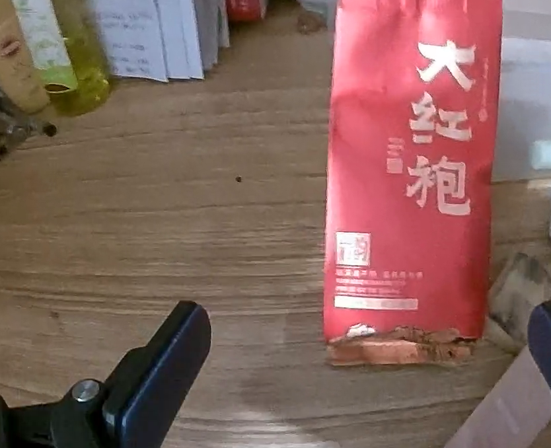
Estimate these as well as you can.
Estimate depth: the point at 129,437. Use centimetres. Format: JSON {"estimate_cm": 6.8}
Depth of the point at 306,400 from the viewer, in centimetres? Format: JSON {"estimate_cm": 13.9}
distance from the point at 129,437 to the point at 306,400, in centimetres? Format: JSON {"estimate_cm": 8.4}
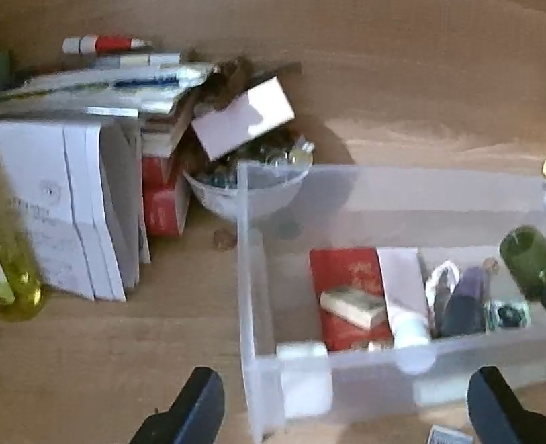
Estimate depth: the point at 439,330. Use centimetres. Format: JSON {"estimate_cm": 23.2}
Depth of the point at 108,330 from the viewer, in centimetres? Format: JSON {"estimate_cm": 26.2}
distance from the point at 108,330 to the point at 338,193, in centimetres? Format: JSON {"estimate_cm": 18.9}
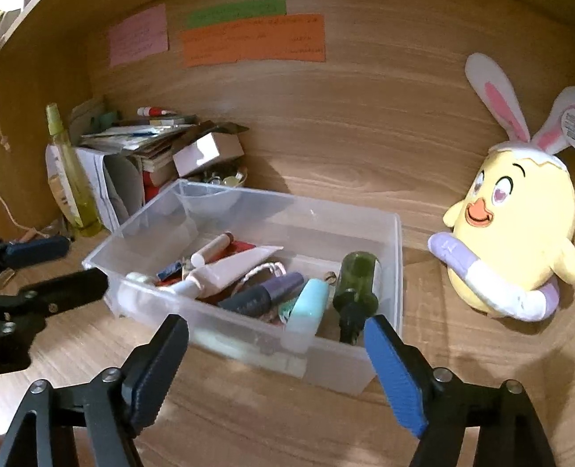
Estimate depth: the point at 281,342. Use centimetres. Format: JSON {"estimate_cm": 15.9}
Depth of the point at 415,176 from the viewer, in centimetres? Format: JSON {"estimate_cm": 32.3}
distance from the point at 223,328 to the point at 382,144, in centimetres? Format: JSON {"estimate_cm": 27.9}
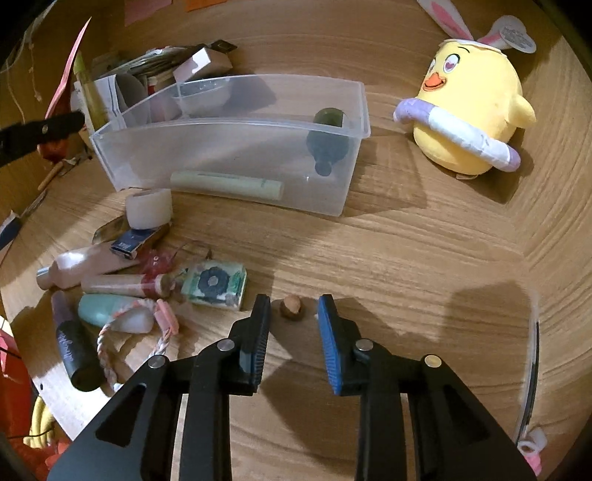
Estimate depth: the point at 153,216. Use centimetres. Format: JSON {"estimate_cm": 14.6}
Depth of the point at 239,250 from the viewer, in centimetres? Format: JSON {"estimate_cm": 15.4}
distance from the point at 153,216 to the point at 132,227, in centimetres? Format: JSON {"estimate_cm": 2.2}
